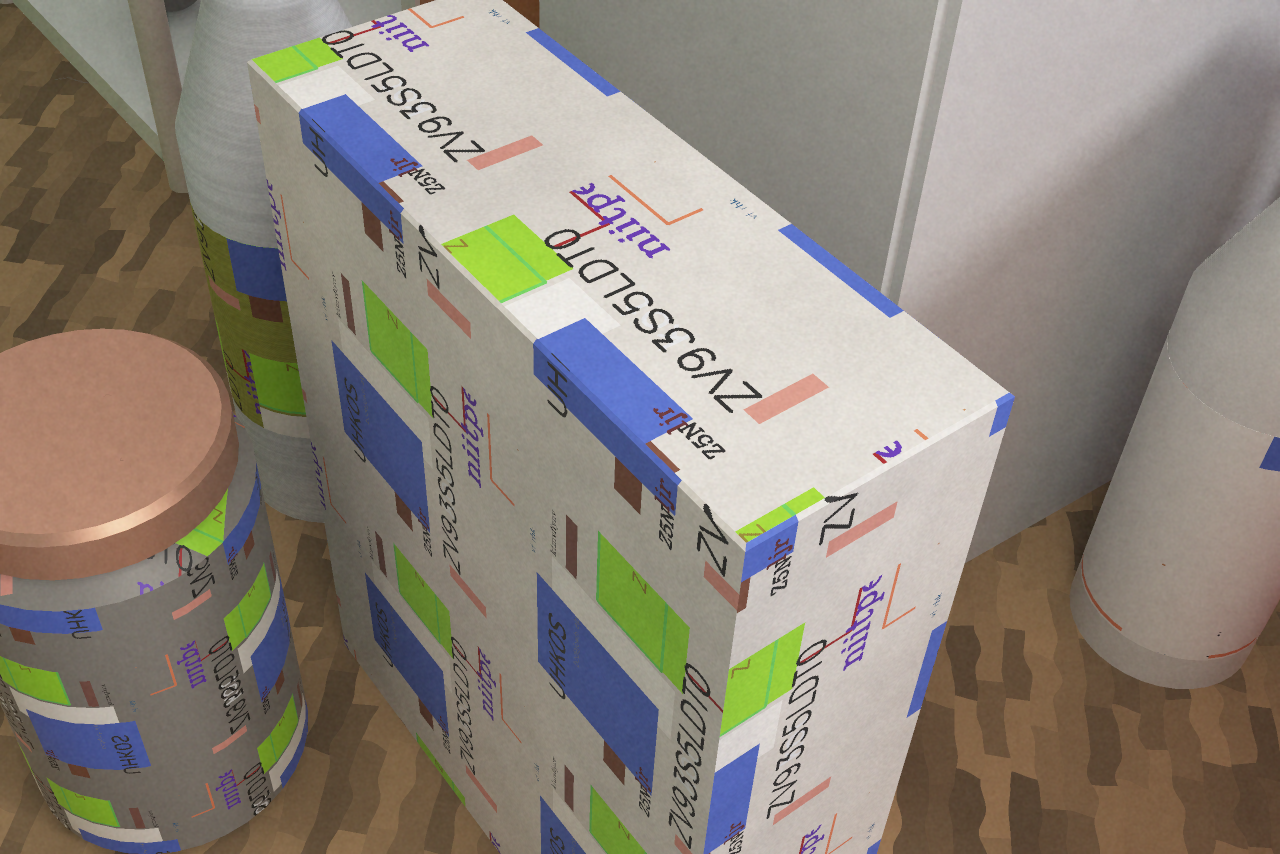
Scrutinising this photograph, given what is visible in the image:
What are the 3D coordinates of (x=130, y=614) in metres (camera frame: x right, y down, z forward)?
(-0.113, 0.042, 0.331)

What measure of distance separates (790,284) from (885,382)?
29mm

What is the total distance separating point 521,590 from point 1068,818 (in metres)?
0.203

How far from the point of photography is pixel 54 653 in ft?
1.102

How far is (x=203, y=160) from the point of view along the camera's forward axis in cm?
39.8

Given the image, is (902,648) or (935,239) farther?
(935,239)

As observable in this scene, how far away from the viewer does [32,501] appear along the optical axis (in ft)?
1.052

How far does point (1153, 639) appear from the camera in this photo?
1.465 ft

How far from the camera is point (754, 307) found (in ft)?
0.860

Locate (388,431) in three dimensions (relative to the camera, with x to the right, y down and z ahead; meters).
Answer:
(-0.057, 0.001, 0.337)

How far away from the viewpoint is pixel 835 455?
0.237 meters

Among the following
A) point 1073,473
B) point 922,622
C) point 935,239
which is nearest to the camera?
point 922,622

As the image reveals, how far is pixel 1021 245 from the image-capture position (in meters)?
0.385

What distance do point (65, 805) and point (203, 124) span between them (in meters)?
0.183

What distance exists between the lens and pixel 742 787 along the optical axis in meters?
0.279

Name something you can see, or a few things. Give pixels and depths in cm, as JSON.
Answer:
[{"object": "jar", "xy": [140, 594], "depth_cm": 32.9}]

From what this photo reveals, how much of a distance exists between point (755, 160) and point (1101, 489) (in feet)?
0.668

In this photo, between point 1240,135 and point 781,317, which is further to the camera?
point 1240,135
